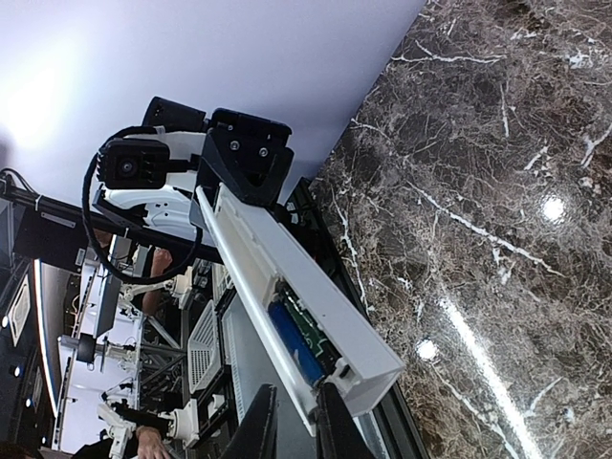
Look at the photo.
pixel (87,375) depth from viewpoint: 274 centimeters
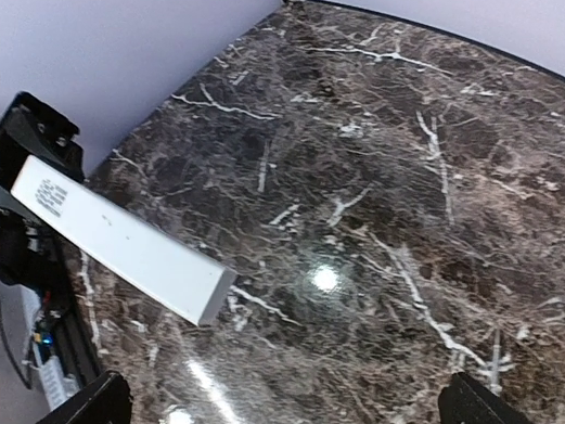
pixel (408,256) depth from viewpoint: 36 centimeters
